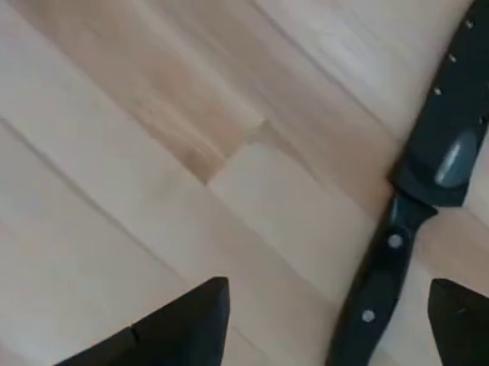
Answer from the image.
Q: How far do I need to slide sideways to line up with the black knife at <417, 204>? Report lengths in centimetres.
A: 4.6 centimetres to the right.
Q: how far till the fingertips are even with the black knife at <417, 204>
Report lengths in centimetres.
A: 8.6 centimetres.
